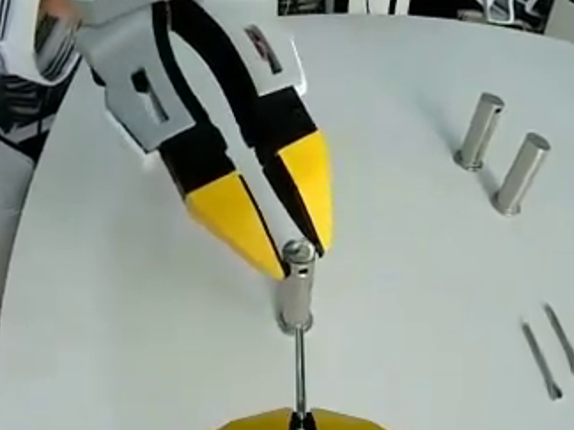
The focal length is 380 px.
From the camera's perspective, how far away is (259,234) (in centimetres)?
14.2

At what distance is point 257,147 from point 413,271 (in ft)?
0.418

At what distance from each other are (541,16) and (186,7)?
12.489ft

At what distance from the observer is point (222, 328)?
19.3 centimetres

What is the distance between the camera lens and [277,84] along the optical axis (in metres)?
0.146

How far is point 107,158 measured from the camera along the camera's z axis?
0.295 metres

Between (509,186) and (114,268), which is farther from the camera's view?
(509,186)

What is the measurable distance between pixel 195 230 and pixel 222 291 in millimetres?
50

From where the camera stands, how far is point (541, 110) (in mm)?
379

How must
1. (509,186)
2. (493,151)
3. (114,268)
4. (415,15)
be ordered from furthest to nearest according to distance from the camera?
1. (415,15)
2. (493,151)
3. (509,186)
4. (114,268)

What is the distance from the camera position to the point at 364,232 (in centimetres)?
24.0

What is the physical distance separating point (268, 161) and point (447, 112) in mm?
275

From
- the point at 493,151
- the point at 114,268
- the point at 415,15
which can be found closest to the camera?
the point at 114,268

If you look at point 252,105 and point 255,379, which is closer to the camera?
point 252,105

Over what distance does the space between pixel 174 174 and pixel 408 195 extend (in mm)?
182

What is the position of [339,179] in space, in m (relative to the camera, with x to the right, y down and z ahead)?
(0.038, -0.026, 0.274)

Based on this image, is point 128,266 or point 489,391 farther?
point 128,266

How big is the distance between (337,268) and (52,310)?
7.08 inches

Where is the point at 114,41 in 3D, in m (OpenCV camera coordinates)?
(-0.068, -0.071, 0.127)

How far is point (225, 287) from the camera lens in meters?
0.211

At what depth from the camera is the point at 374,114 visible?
33.7cm

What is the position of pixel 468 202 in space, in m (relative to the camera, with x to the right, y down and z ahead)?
(0.137, -0.011, 0.261)

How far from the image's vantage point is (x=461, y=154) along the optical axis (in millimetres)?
288
